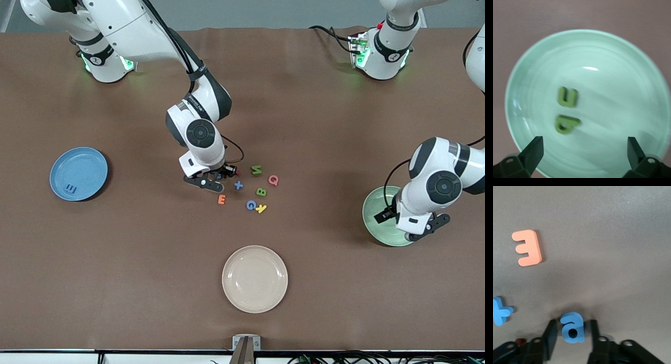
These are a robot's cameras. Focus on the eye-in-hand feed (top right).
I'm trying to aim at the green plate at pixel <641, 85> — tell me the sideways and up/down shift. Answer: right by 6.6 cm, up by 6.8 cm
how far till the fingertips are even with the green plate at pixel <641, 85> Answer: roughly 1.0 cm
